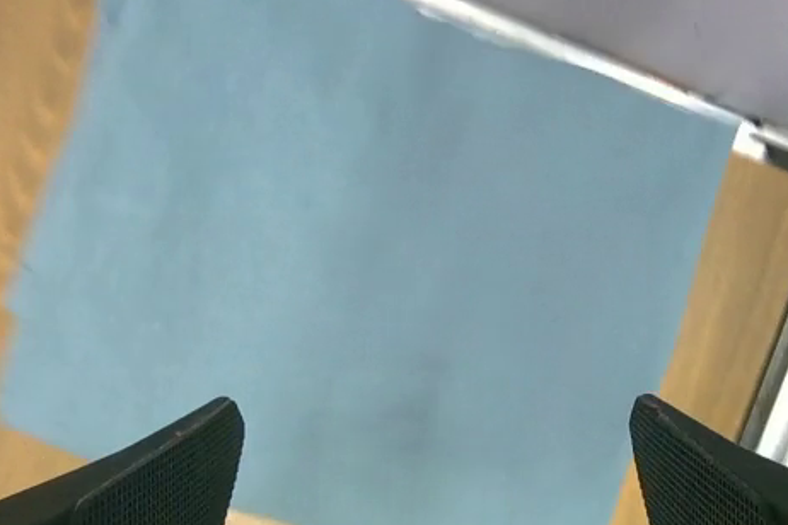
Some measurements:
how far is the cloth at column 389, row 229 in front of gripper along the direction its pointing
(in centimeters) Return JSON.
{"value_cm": 17.2}
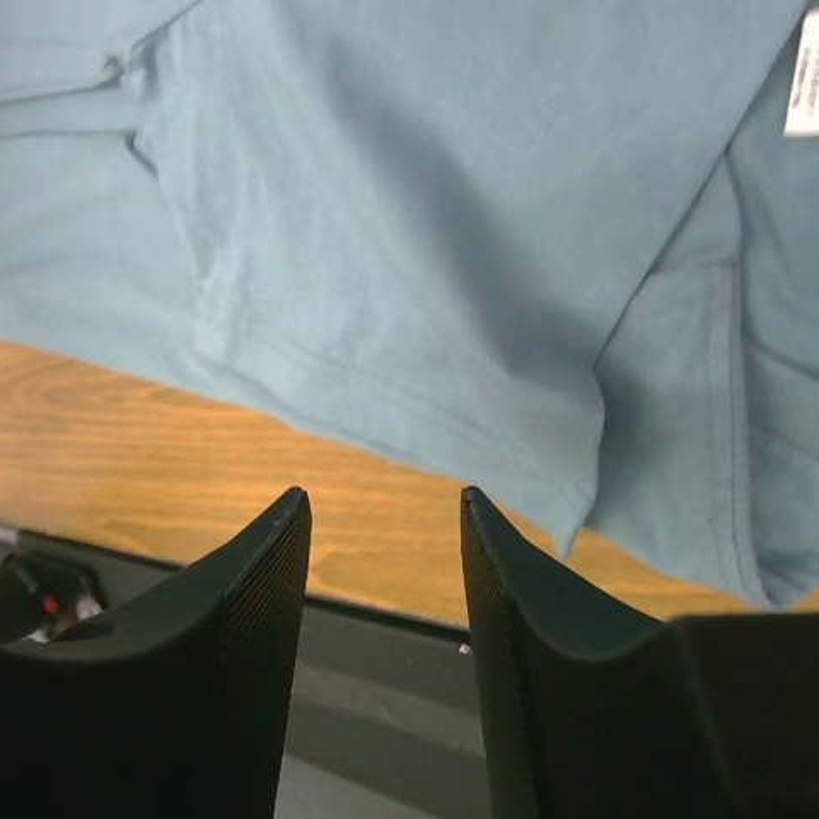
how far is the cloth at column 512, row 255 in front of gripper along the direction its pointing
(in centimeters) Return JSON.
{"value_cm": 9.5}
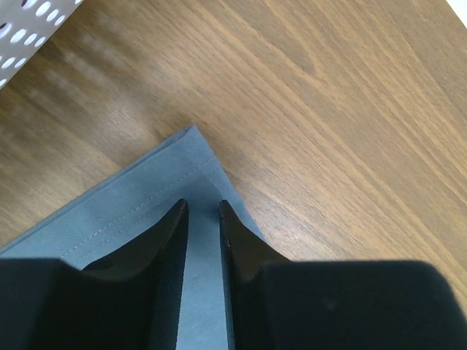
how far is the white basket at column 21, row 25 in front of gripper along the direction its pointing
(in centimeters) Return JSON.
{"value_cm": 0.8}
